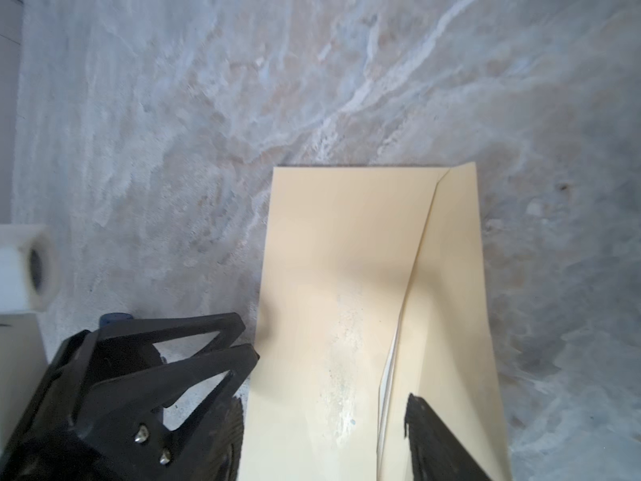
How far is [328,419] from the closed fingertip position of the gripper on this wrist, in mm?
80

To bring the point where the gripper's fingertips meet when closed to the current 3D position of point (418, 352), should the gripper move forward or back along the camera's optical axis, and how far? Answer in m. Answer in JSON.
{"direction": "forward", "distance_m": 0.046}

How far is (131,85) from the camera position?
287 mm

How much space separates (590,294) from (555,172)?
1.95 inches

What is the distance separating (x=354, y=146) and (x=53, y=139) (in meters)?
0.44

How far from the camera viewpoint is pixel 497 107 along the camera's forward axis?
12.9 centimetres

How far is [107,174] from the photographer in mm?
303

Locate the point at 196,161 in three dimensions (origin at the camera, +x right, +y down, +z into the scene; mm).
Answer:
(-103, -61, 232)

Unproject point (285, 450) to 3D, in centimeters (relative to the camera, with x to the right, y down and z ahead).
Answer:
(-2.2, 12.9, 17.0)

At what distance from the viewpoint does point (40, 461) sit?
10.9cm

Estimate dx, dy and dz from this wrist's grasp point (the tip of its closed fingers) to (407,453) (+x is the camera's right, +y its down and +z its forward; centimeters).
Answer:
(4.6, 4.8, 4.4)

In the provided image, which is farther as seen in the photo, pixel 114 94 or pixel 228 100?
pixel 114 94

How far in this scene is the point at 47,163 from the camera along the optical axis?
384 mm

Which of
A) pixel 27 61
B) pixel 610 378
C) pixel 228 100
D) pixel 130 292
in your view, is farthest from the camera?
pixel 27 61

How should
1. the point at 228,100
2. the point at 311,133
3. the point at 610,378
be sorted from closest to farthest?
1. the point at 610,378
2. the point at 311,133
3. the point at 228,100

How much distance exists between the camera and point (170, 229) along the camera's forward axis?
245mm

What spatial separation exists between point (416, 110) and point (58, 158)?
45.5cm

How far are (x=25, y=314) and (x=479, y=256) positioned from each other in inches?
7.89

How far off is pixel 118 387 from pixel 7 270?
6.4 cm

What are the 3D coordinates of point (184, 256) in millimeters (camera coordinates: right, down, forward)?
(-116, 14, 233)

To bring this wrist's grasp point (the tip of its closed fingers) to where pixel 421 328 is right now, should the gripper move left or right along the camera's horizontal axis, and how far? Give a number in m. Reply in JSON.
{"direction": "right", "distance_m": 0.052}

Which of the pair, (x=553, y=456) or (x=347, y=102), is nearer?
(x=553, y=456)

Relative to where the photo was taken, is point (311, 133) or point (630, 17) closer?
point (630, 17)

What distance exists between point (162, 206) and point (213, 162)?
73 millimetres

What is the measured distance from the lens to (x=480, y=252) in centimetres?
12.7

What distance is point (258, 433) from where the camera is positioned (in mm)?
182

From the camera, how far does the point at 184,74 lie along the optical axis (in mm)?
246
